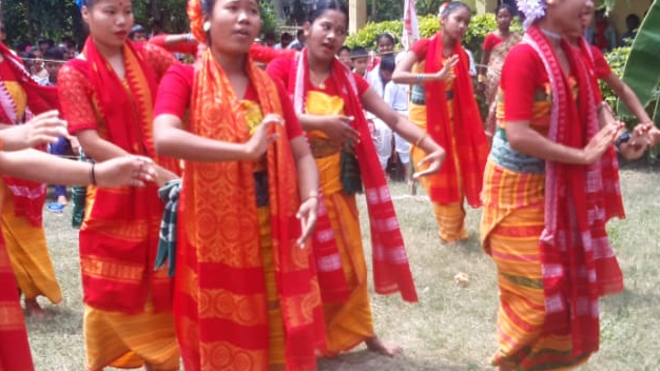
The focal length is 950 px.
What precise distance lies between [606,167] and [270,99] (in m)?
1.78

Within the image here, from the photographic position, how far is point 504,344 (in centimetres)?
436

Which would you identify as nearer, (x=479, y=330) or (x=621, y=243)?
(x=479, y=330)

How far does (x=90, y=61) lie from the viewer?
4.44 meters

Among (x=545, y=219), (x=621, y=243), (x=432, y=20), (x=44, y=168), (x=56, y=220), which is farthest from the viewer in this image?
(x=432, y=20)

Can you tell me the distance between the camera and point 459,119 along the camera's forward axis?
7.66 metres

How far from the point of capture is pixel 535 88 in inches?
162

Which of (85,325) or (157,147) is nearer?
(157,147)

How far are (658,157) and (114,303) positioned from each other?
27.3 ft

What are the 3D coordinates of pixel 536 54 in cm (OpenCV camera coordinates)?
(88, -56, 410)

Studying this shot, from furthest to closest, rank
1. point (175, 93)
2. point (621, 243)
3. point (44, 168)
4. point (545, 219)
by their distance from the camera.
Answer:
point (621, 243), point (545, 219), point (175, 93), point (44, 168)

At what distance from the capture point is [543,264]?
13.6ft

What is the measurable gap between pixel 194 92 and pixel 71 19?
17.5 metres

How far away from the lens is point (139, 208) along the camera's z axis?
445cm

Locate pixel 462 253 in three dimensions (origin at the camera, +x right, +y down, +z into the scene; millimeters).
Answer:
(1033, 532, 7470)

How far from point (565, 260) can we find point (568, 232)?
0.41 feet

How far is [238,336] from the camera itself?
3.42 metres

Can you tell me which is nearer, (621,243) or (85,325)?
(85,325)

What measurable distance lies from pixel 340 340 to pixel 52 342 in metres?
1.74

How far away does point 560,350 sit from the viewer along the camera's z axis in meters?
4.30

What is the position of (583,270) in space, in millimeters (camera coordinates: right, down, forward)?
(1103, 370, 4169)

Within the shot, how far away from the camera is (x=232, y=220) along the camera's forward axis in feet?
11.2

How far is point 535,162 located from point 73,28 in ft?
56.6
